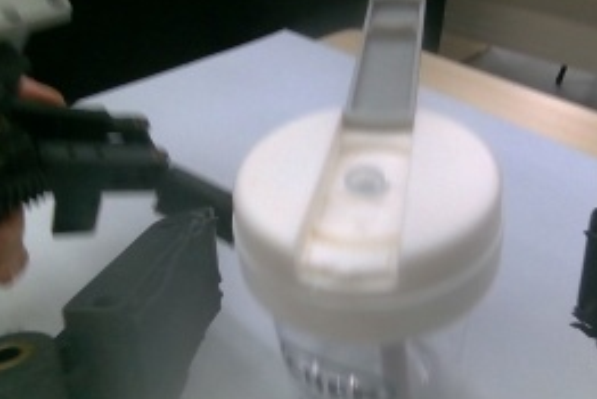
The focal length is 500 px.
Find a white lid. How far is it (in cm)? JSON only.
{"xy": [367, 206], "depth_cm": 13.2}
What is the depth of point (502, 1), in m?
1.482
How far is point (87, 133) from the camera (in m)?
0.194
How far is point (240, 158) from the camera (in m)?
0.362
